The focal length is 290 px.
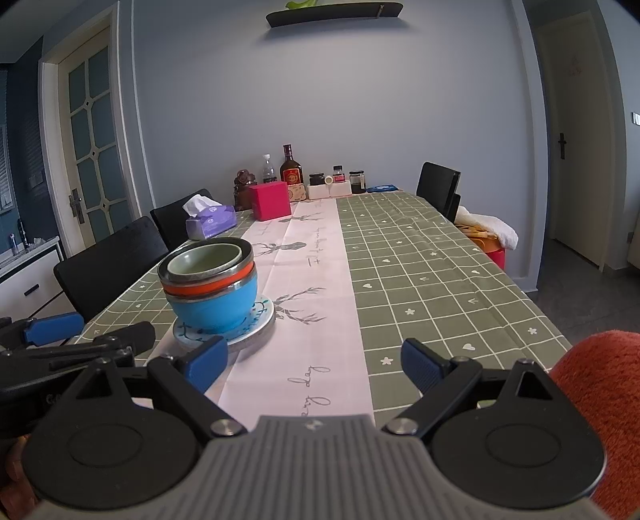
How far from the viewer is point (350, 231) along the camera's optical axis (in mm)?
784

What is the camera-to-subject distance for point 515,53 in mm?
979

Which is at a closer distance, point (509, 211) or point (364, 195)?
point (364, 195)

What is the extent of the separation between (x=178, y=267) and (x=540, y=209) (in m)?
1.731

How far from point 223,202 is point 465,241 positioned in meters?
1.143

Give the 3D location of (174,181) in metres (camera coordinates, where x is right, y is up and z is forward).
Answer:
(-0.723, 0.455, 1.375)

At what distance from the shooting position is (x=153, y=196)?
141.2cm

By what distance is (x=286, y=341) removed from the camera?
37.8 cm

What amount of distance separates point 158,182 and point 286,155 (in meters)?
0.709

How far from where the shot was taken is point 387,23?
101.5 cm

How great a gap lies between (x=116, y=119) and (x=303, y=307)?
1574mm

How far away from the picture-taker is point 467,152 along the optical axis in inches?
48.99

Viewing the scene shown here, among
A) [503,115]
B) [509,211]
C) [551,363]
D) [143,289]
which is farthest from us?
[509,211]

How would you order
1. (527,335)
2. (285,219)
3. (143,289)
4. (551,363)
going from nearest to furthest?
(551,363)
(527,335)
(143,289)
(285,219)

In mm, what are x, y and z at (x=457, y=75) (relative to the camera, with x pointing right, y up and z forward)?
(680, 929, 1091)

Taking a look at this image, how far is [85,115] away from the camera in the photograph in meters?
1.324

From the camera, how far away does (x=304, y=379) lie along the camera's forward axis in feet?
1.010

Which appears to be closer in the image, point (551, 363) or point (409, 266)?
point (551, 363)

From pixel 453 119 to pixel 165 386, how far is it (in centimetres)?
151.3

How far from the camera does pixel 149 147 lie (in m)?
1.307

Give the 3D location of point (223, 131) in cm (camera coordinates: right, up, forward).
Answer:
(-43.1, 65.1, 126.8)

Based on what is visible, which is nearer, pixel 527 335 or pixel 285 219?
pixel 527 335

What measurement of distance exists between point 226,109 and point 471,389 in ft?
4.809
